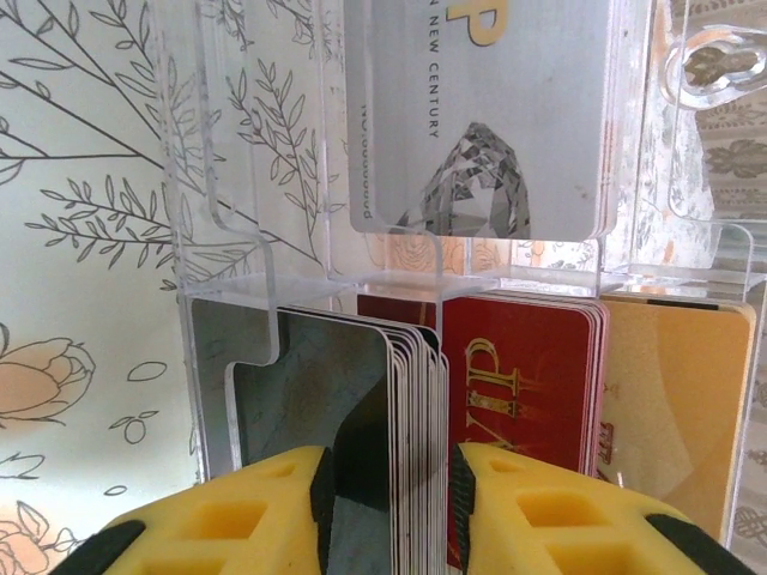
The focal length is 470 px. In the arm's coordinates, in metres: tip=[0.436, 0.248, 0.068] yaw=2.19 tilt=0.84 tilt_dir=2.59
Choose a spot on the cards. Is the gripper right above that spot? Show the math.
Cards: pixel (414, 395)
Going straight down, the gripper lands at: (392, 465)
Error right in the picture ≈ -0.001 m
Error up in the picture ≈ 0.016 m
Picture right, in the arm's axes = (cos(yaw), sin(yaw)) = (cos(2.19), sin(2.19)) = (-0.580, 0.814)
Picture up, in the arm's axes = (-sin(yaw), cos(yaw)) = (-0.814, -0.580)
Move = error right * picture right + error up * picture up = -0.001 * (-0.580, 0.814) + 0.016 * (-0.814, -0.580) = (-0.012, -0.010) m
New position = tip + move = (0.436, 0.248) + (-0.012, -0.010) = (0.424, 0.238) m
Length of the move = sqrt((-0.012)^2 + (-0.010)^2) = 0.016 m
Lined up (within 0.02 m)? 0.016 < 0.02, so yes
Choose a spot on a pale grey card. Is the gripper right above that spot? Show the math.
Pale grey card: pixel (479, 120)
Going straight down, the gripper lands at: (392, 465)
Error right in the picture ≈ 0.011 m
Error up in the picture ≈ 0.066 m
Picture right, in the arm's axes = (cos(yaw), sin(yaw)) = (cos(2.19), sin(2.19)) = (-0.580, 0.814)
Picture up, in the arm's axes = (-sin(yaw), cos(yaw)) = (-0.814, -0.580)
Move = error right * picture right + error up * picture up = 0.011 * (-0.580, 0.814) + 0.066 * (-0.814, -0.580) = (-0.060, -0.029) m
New position = tip + move = (0.436, 0.248) + (-0.060, -0.029) = (0.376, 0.219) m
Length of the move = sqrt((-0.060)^2 + (-0.029)^2) = 0.067 m
Lined up (within 0.02 m)? 0.067 >= 0.02, so no
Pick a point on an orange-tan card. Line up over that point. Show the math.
Orange-tan card: pixel (677, 407)
Going straight down, the gripper lands at: (392, 465)
Error right in the picture ≈ 0.091 m
Error up in the picture ≈ -0.008 m (measured in the arm's xy plane; from this camera angle, the point appears above the landing spot)
Picture right, in the arm's axes = (cos(yaw), sin(yaw)) = (cos(2.19), sin(2.19)) = (-0.580, 0.814)
Picture up, in the arm's axes = (-sin(yaw), cos(yaw)) = (-0.814, -0.580)
Move = error right * picture right + error up * picture up = 0.091 * (-0.580, 0.814) + (-0.008) * (-0.814, -0.580) = (-0.046, 0.079) m
New position = tip + move = (0.436, 0.248) + (-0.046, 0.079) = (0.390, 0.327) m
Length of the move = sqrt((-0.046)^2 + 0.079^2) = 0.091 m
Already lined up (within 0.02 m)? 0.091 >= 0.02, so no
